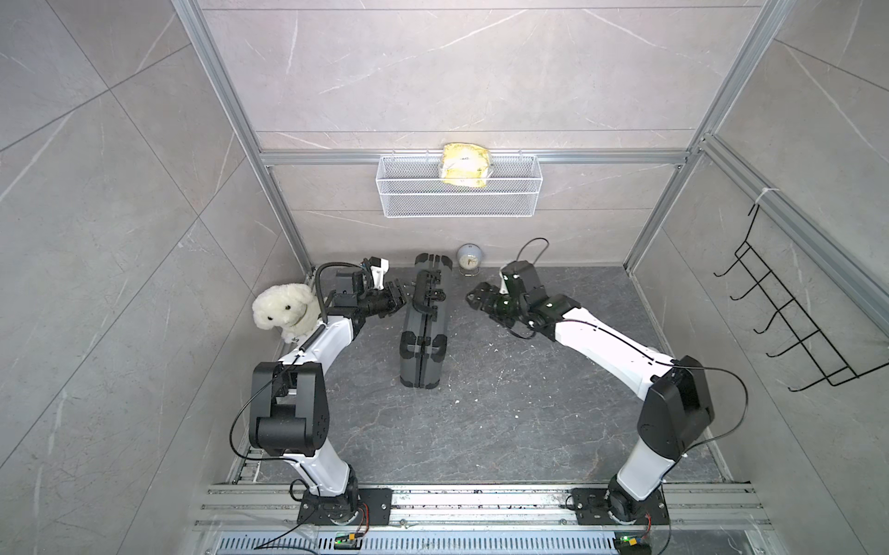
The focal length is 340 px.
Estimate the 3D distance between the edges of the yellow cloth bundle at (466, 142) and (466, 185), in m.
0.11
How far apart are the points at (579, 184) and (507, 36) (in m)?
0.45
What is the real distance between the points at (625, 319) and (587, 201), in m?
0.40
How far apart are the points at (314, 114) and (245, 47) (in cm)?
18.0
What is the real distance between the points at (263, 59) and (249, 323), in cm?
63.8
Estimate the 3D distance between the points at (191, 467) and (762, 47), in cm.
156.2
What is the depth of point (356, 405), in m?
0.90
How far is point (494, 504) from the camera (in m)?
0.77
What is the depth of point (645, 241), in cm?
115.0
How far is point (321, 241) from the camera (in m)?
1.18
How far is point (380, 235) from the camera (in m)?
1.17
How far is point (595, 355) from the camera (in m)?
0.56
